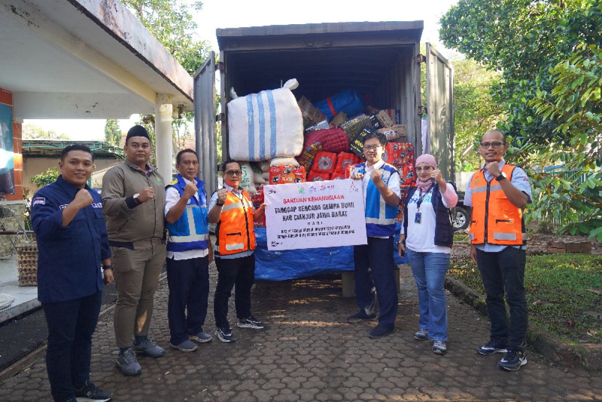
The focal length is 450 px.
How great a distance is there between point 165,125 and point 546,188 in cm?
672

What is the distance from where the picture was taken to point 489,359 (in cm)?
332

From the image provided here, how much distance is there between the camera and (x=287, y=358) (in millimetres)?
3426

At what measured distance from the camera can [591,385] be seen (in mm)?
2865

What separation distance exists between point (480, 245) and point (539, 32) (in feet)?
15.6

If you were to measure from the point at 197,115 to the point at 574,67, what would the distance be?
3.67 m

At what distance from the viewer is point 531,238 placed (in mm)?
10352

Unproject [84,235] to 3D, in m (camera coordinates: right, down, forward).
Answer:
(-1.28, 0.20, 2.62)

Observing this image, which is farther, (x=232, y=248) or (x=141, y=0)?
(x=141, y=0)

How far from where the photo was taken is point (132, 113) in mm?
8922

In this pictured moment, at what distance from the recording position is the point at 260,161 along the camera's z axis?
4977 millimetres

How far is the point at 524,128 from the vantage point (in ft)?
18.0

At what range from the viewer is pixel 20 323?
4371 mm

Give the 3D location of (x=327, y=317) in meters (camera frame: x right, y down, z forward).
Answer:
(0.27, 1.16, 4.46)

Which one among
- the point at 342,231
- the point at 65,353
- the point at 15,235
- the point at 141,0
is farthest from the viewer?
the point at 141,0

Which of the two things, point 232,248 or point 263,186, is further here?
point 263,186

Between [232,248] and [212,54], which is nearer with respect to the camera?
[232,248]

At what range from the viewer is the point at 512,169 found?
3223 mm

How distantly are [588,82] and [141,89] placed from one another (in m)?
6.36

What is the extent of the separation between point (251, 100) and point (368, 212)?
1891 mm

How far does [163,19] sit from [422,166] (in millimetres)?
13665

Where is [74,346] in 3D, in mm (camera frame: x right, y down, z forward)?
(-1373, 882, 2711)

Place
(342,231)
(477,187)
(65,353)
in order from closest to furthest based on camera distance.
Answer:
1. (65,353)
2. (477,187)
3. (342,231)
